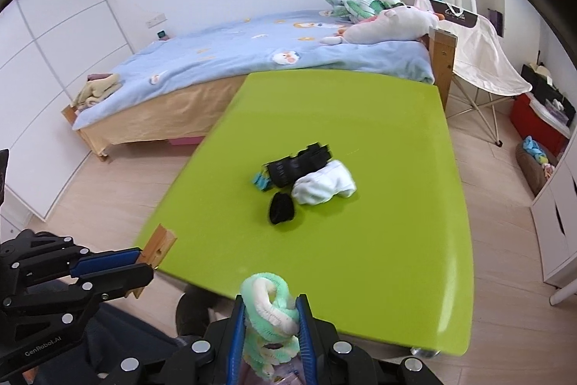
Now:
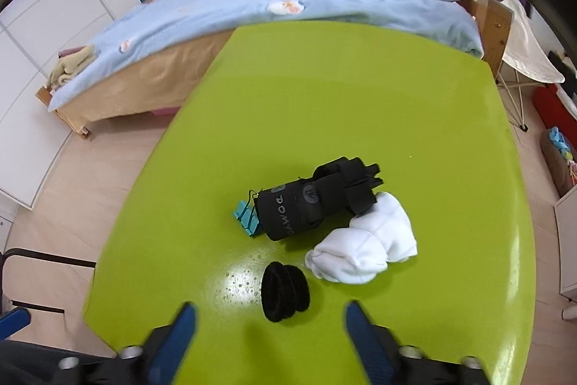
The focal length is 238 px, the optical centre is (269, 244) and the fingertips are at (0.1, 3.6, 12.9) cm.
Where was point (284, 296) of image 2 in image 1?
[280, 206]
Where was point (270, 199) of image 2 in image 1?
[275, 166]
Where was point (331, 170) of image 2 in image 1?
[305, 151]
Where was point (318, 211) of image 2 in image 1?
[299, 171]
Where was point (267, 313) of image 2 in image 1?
[271, 219]
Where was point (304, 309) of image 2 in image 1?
[292, 218]
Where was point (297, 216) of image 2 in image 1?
[288, 174]
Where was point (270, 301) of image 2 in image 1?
[273, 212]
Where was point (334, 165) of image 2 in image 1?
[307, 148]
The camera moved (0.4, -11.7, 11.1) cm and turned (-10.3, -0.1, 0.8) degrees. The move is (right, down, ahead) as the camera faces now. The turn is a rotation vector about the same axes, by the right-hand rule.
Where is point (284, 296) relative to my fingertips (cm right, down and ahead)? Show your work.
Match in image 1: (280, 206)
Lens distortion: small
Without the rotation = (280, 206) rotated by (10.3, 0.1, -0.8) degrees = (280, 160)
Disparity in y = 160 − 296 = -136 px
Pixels from centre = 160 − 244 = -84 px
Depth = (focal length × move down − pixels from centre × move ahead) / disparity = (238 × (-11.7) − (-84) × 11.1) / (-136) = (-2784.6 − (-932.4)) / (-136) = -1852.2 / (-136) = 13.6 cm
Right of the camera = (x − centre x) × depth / focal length = (284 − 269) × 13.6 / 238 = 0.9 cm
Down from the camera = (y − centre y) × depth / focal length = (296 − 244) × 13.6 / 238 = 3.0 cm
Offset = (right, down, depth) − fingertips = (0.9, 3.0, 13.6) − (0.1, 3.6, 12.9) = (0.8, -0.6, 0.7) cm
Between the fingers? maybe
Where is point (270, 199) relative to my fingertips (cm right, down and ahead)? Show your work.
Match in image 1: (275, 166)
Lens distortion: too large to triangulate
Depth ≈ 14.3 cm
Right of the camera = (x − centre x) × depth / focal length = (270 − 269) × 14.3 / 238 = 0.1 cm
Down from the camera = (y − centre y) × depth / focal length = (199 − 244) × 14.3 / 238 = -2.7 cm
Offset = (right, down, depth) − fingertips = (0.1, -2.7, 14.3) − (0.1, 3.6, 12.9) = (0.0, -6.3, 1.4) cm
Between the fingers? no
